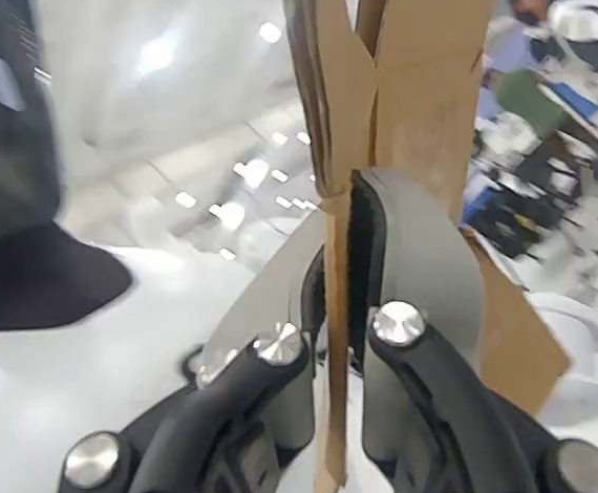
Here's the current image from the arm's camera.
lens-to-point at [389, 58] distance (cm)	11.9
d(the point at [438, 129], the point at [389, 58]) (cm)	2.9
the point at [407, 307] camera distance (cm)	8.8
